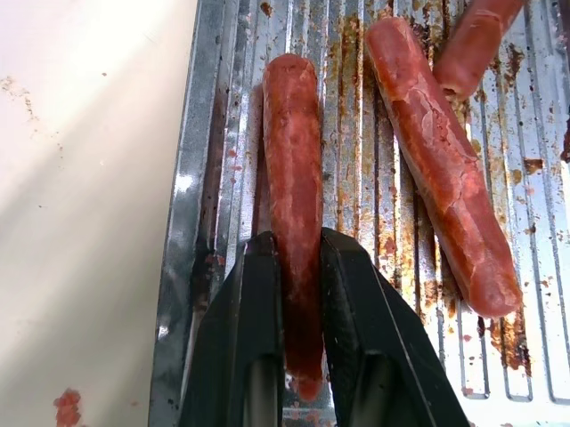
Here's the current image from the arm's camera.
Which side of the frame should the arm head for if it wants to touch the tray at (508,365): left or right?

Right

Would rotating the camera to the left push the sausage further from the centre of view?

Yes

